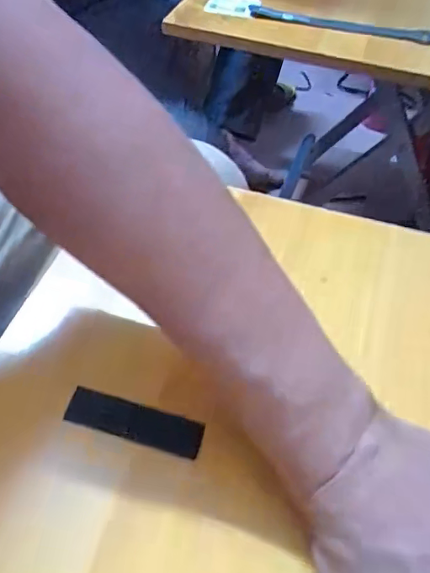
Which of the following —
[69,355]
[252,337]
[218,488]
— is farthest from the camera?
[69,355]

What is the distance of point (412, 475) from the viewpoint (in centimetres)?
21.4

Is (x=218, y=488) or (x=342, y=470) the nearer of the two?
(x=342, y=470)

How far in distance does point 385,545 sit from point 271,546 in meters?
0.05

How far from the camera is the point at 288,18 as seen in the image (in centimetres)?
55.3

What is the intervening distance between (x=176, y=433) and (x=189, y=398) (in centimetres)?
1.9

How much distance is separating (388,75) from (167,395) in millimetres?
408

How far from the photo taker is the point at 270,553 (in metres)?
0.23

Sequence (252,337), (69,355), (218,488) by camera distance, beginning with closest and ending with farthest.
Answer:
(252,337)
(218,488)
(69,355)

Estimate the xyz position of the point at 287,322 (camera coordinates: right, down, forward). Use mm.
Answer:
(30, 14, 219)

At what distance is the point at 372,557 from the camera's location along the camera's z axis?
8.01 inches

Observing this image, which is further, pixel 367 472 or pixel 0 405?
pixel 0 405

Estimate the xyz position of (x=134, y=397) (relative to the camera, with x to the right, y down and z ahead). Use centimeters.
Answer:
(-4.3, 5.8, 27.4)

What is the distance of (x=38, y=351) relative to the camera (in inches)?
10.99

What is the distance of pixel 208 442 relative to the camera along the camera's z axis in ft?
0.86

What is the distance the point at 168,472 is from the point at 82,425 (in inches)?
1.95

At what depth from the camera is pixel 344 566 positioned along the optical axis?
0.21m

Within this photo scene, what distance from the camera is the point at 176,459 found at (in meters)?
0.26

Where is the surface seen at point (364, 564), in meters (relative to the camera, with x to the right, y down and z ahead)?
(0.055, 0.102, 0.205)

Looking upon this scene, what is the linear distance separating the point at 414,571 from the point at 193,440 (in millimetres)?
108

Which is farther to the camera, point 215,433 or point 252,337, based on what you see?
point 215,433

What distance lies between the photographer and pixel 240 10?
0.57 metres

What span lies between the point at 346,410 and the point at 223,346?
61 mm
